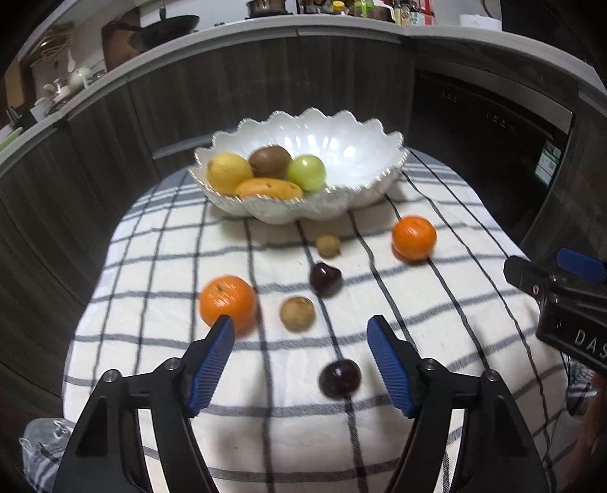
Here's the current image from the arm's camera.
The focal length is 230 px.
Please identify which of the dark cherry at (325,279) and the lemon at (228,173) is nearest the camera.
Closer: the dark cherry

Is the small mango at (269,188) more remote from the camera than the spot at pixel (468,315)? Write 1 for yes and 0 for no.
1

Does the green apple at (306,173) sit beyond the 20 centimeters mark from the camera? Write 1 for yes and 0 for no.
1

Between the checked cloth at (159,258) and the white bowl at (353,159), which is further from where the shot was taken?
I'd go with the white bowl.

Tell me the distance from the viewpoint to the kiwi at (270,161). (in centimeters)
The camera is 28.0 centimeters from the kiwi at (270,161).

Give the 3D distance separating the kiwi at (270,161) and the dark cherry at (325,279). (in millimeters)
It comes to 177 millimeters.

